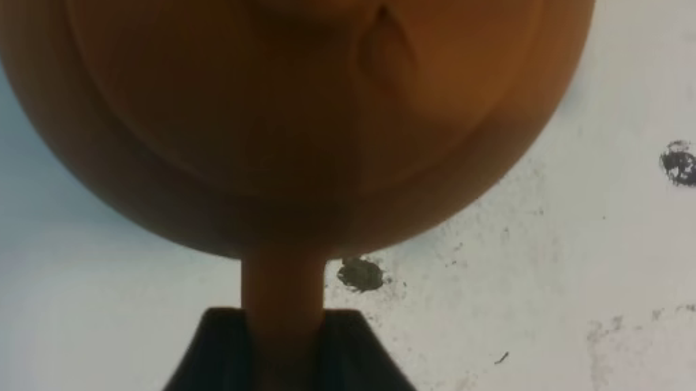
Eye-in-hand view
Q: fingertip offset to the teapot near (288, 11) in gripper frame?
Left by 0.1cm, up by 5.2cm, back by 0.5cm

